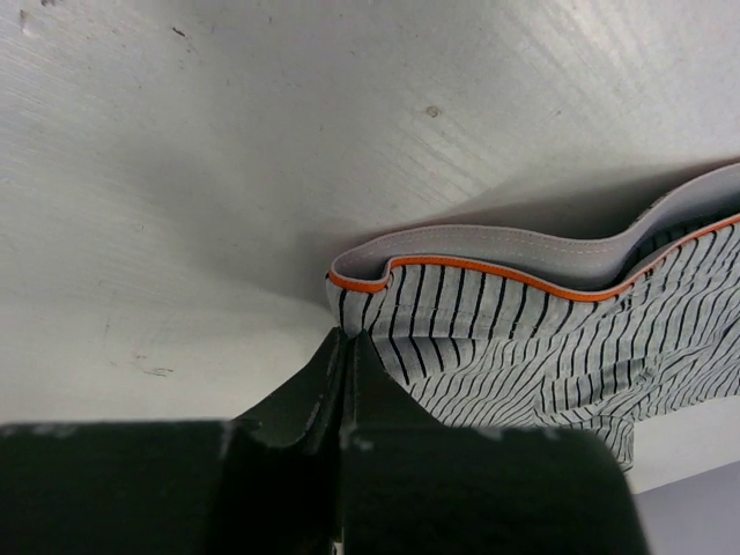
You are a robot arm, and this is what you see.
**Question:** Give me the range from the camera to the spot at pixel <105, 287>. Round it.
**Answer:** From the lens, the spot at pixel <105, 287> is about 13 centimetres away.

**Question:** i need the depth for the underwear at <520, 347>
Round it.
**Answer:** The camera is separated from the underwear at <520, 347> by 18 centimetres.

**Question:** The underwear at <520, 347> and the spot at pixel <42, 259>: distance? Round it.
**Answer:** Measured point to point, the underwear at <520, 347> and the spot at pixel <42, 259> are 16 centimetres apart.

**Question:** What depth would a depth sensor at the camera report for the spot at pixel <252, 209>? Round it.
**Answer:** Along the camera's viewing axis, the spot at pixel <252, 209> is 11 centimetres out.

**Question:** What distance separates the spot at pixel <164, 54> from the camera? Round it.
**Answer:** From where the picture was taken, the spot at pixel <164, 54> is about 8 centimetres away.

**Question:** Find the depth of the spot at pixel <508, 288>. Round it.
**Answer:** In this image, the depth of the spot at pixel <508, 288> is roughly 15 centimetres.

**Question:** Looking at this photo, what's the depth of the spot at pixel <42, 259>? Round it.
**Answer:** The camera depth at the spot at pixel <42, 259> is 11 centimetres.

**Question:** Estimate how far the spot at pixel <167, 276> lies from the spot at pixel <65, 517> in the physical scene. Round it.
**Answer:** The distance of the spot at pixel <65, 517> from the spot at pixel <167, 276> is about 10 centimetres.

